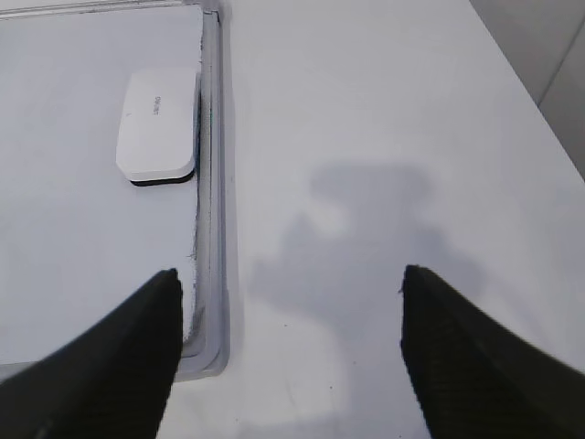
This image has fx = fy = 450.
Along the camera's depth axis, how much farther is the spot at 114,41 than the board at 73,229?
approx. 15.3 centimetres
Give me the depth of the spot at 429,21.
approx. 52.7 centimetres
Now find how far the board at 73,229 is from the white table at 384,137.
approx. 28.1 centimetres
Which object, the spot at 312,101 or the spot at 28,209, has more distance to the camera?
the spot at 312,101
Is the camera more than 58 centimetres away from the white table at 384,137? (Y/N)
N
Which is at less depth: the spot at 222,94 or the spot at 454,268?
the spot at 454,268
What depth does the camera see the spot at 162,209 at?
approx. 36.8 centimetres
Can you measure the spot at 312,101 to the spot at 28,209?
approx. 27.3 centimetres
